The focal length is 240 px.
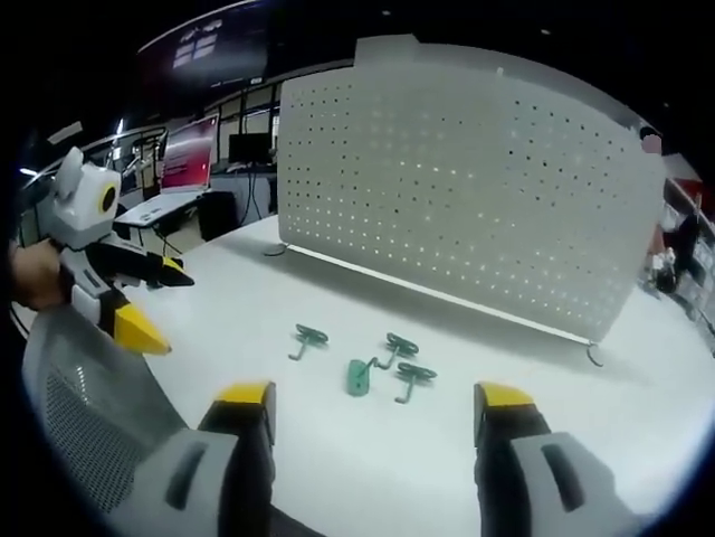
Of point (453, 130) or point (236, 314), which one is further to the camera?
point (236, 314)

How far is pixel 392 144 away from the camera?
31.8 centimetres

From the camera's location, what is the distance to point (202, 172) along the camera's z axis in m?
0.528

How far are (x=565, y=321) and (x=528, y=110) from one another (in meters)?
0.341

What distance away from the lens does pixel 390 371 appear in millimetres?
255

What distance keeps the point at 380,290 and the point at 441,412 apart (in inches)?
9.11

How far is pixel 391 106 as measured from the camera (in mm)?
289

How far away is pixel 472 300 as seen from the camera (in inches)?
14.64

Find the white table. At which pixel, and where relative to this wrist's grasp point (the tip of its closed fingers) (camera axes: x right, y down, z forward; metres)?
(257,291), offset (-0.202, -0.027, 0.234)

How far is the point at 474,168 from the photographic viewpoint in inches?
11.14

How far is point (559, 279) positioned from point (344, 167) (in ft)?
1.301

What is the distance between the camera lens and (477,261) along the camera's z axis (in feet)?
1.114

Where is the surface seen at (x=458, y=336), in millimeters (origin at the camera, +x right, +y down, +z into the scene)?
(124, 88, 315)

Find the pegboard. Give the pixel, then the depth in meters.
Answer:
(469, 190), 0.300 meters

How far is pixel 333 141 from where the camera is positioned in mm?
357

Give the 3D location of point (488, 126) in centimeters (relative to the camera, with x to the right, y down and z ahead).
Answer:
(15.9, -20.0, 24.6)

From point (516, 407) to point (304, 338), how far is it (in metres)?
0.261

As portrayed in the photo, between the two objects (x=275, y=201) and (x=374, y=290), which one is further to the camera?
(x=275, y=201)

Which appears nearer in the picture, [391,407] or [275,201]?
[391,407]
